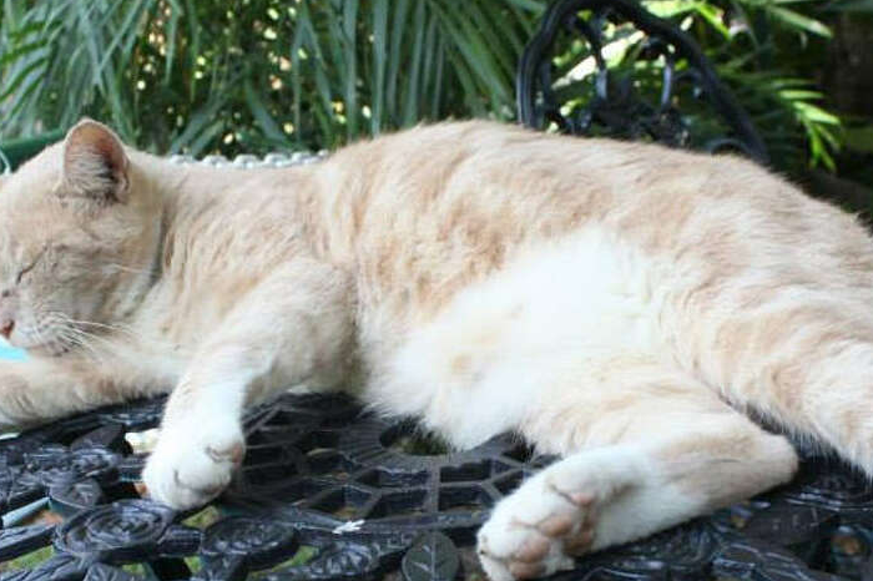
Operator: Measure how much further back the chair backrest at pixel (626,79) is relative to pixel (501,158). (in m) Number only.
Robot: 0.38
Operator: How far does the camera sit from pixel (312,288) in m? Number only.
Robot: 1.29
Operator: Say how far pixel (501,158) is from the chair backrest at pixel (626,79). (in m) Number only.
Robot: 0.44
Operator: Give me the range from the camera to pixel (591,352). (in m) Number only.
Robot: 1.20
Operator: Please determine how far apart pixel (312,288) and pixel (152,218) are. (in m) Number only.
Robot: 0.20
